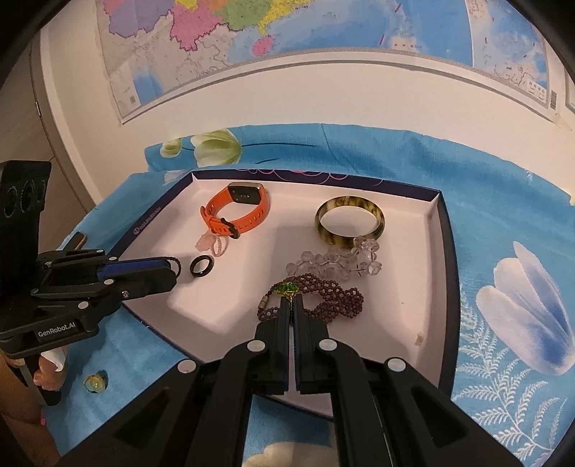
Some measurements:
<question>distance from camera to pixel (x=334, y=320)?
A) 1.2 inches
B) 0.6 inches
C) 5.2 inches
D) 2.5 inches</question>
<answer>C</answer>
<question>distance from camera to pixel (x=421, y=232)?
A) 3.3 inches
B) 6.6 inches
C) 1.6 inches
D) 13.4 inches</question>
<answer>B</answer>
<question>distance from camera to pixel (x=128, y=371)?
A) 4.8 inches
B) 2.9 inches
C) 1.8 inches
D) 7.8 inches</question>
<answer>A</answer>
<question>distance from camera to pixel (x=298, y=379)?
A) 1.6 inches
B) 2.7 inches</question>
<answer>B</answer>
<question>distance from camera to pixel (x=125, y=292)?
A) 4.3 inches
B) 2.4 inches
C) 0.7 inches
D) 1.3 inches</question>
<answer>A</answer>
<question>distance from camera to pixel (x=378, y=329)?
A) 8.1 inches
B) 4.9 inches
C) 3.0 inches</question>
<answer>B</answer>
